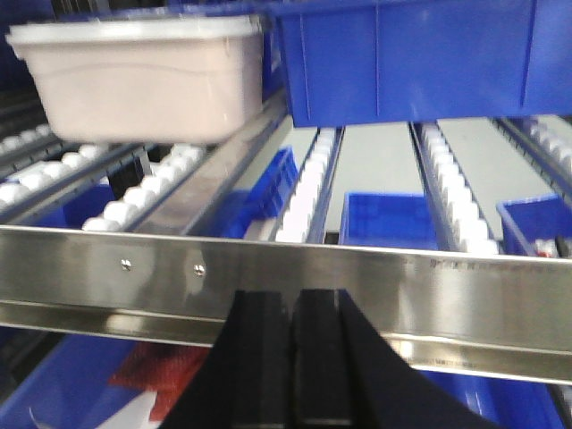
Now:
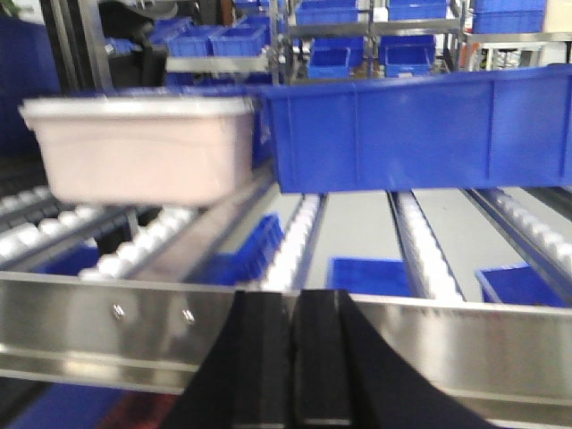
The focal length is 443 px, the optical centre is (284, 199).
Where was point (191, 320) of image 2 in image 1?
[202, 271]
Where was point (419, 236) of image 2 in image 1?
[446, 174]
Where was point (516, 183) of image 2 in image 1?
[552, 111]
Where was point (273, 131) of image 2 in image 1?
[285, 56]
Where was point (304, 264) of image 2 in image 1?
[320, 206]
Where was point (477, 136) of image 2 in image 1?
[513, 57]
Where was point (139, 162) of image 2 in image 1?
[141, 95]
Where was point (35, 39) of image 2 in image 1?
out of view
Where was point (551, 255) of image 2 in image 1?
out of view
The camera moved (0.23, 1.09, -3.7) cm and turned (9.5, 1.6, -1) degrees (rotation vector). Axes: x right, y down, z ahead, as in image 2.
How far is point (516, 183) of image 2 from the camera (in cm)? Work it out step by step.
Match in image 1: (552, 111)
Lens distortion: small
With the camera's turn undone = (552, 111) rotated by (-9.5, -1.6, 1) degrees = (532, 191)
Parallax in x = 532 - 516 = 16 px
Pixels from centre = 532 - 284 = 248 px
Depth = (focal length * move right - pixels from centre * move ahead) / parallax = (443 * 0.23 - 248 * (-3.7)) / 16 = (101.89 - (-917.6)) / 16 = 1019.49 / 16 = 63.7 cm
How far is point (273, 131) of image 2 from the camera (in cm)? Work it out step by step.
Match in image 1: (285, 56)
Lens distortion: small
With the camera's turn undone = (285, 56) rotated by (-9.5, -1.6, 1) degrees = (275, 134)
Parallax in y = 134 - 131 = 3 px, too small to triangulate
Estimated depth: about 66.1 cm
